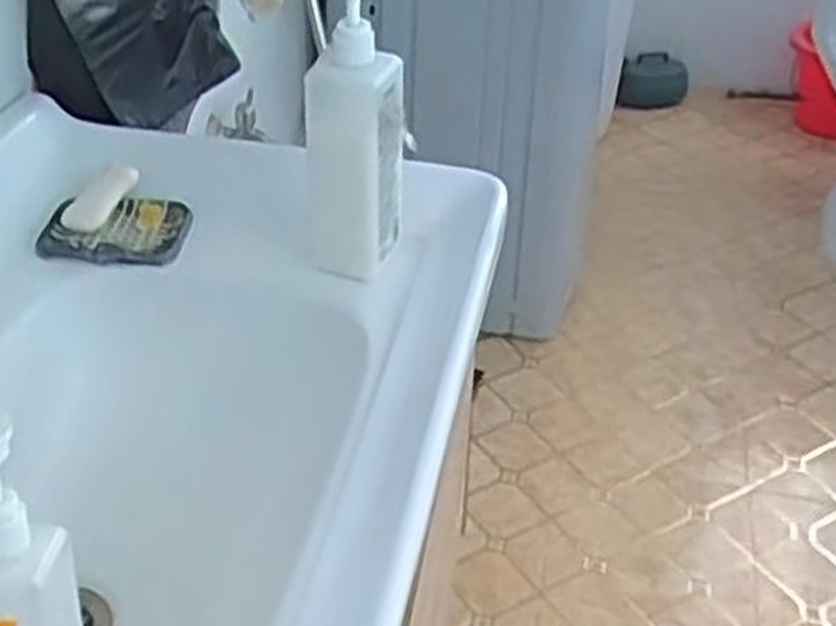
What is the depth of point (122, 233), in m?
0.867
